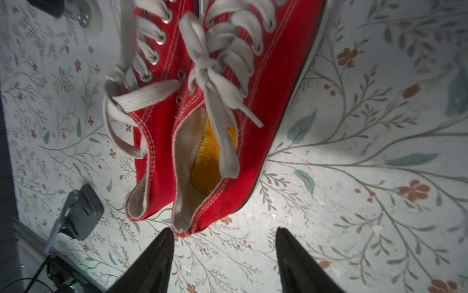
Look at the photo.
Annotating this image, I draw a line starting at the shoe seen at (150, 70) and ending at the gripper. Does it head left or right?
right
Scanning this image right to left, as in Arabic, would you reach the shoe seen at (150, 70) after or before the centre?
after
